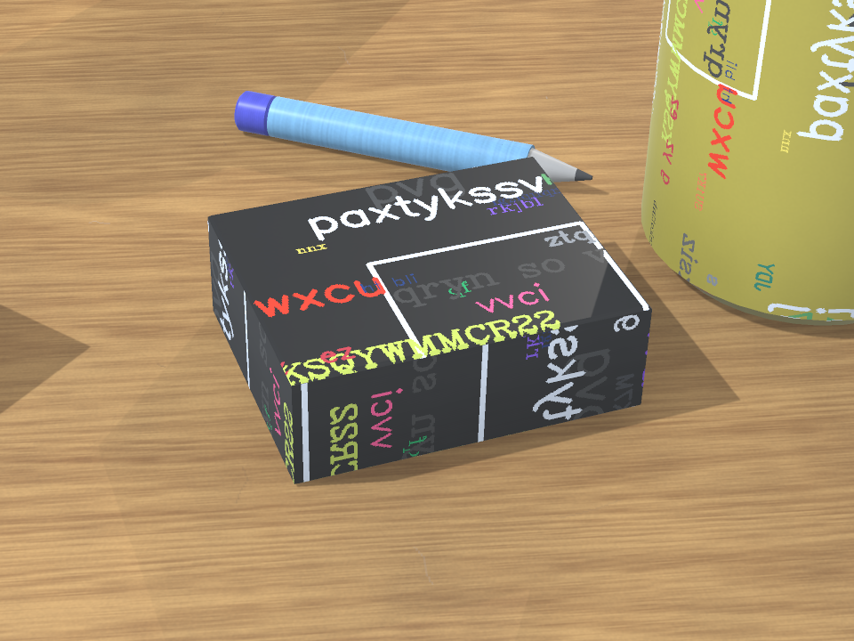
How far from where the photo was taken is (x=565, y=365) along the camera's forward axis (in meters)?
0.420

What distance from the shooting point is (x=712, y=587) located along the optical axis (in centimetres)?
39.0

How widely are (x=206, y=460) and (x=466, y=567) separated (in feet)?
0.219

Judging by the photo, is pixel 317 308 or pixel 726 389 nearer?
pixel 317 308

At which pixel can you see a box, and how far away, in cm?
(423, 316), 41.4 cm

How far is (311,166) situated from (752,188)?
135mm

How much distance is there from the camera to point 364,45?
1.885 ft

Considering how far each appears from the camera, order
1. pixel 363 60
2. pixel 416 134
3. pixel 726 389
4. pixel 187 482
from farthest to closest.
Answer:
pixel 363 60
pixel 416 134
pixel 726 389
pixel 187 482

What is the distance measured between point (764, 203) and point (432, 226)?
0.079m

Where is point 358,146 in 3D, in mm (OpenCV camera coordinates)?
(-19, -49, 517)

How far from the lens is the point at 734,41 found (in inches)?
16.66

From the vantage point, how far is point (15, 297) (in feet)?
1.529

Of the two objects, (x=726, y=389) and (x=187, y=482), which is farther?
(x=726, y=389)

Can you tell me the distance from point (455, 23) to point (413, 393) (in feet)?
0.692

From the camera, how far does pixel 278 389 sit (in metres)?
0.407

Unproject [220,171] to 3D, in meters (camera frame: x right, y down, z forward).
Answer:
(-0.058, -0.041, 0.515)

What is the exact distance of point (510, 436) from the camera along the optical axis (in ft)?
1.401

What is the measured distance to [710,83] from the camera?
0.434m
